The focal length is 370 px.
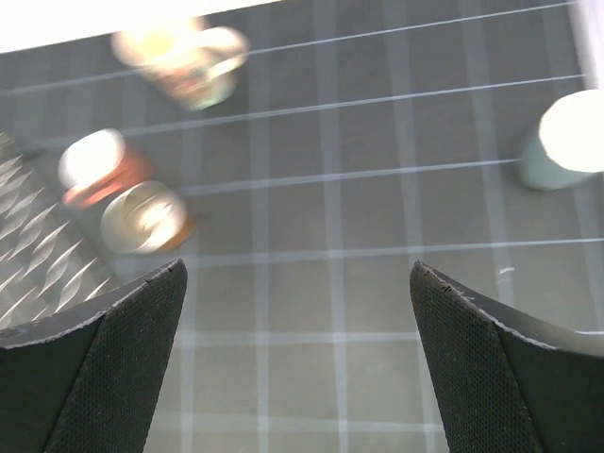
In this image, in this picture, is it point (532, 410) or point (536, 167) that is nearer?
point (532, 410)

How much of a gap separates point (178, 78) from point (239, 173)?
0.491 feet

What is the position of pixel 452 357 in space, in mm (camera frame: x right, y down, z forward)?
(44, 39, 109)

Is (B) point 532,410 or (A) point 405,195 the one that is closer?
(B) point 532,410

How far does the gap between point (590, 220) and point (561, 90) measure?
0.587ft

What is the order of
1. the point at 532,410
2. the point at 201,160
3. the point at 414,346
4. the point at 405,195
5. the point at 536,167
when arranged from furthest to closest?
the point at 201,160 > the point at 405,195 > the point at 414,346 > the point at 536,167 > the point at 532,410

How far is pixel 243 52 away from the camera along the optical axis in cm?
58.6

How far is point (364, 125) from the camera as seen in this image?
1.735 feet

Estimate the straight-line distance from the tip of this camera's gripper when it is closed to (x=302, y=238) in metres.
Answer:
0.366

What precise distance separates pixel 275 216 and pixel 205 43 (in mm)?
239

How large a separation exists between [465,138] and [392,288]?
228mm

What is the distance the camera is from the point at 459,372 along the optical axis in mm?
105

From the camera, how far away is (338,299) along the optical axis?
492mm

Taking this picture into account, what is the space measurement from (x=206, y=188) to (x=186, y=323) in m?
0.199

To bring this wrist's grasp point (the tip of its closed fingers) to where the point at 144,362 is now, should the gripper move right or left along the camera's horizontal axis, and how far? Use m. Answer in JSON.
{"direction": "left", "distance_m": 0.046}

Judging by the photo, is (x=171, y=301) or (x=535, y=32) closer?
(x=171, y=301)

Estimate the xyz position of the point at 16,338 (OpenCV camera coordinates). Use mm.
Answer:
(-58, 23, 74)

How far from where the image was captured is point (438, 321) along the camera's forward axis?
12.1cm

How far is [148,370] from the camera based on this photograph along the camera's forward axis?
0.116m

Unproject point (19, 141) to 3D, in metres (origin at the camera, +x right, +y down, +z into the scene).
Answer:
(-0.494, -0.148, 0.635)

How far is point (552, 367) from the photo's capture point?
66 mm

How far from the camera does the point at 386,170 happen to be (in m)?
0.512

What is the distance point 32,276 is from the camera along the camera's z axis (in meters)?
0.558

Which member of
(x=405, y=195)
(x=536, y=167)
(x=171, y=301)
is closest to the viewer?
(x=171, y=301)

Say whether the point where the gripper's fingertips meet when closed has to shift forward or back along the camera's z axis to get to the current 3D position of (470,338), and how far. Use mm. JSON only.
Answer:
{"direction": "back", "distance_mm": 51}

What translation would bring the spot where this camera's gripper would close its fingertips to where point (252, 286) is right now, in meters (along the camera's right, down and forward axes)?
(-0.068, 0.066, 0.367)
